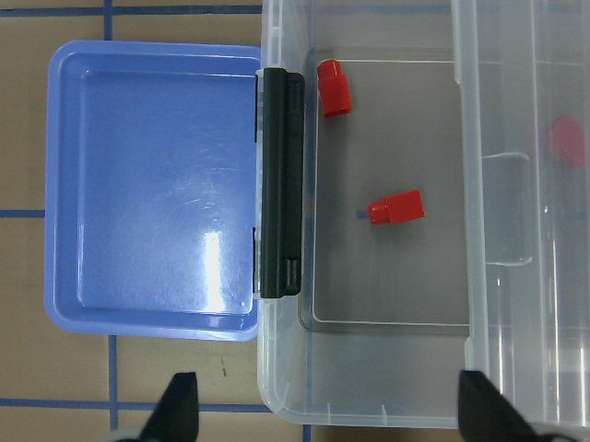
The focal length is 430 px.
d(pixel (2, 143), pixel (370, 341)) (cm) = 50.5
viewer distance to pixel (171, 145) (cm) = 50.7
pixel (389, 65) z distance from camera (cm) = 49.5
